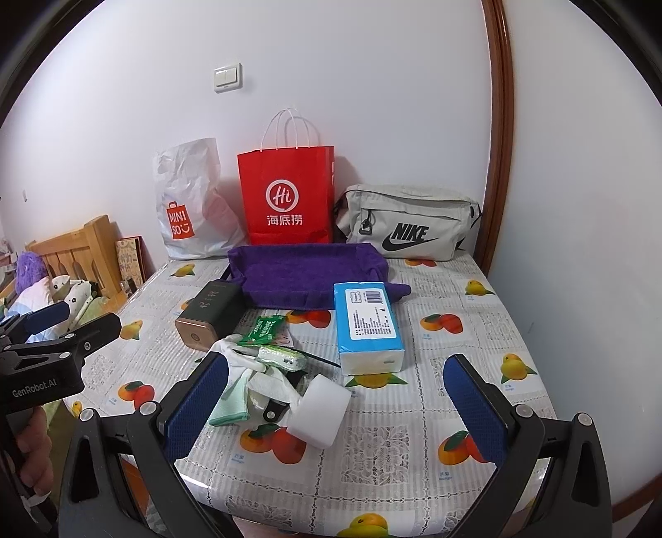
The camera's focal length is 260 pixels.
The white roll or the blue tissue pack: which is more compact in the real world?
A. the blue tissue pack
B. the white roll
B.
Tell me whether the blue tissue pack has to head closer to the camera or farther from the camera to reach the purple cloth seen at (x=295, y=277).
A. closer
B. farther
B.
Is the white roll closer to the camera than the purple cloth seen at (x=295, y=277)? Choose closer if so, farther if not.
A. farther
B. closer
B.
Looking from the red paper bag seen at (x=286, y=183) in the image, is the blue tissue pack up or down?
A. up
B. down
B.
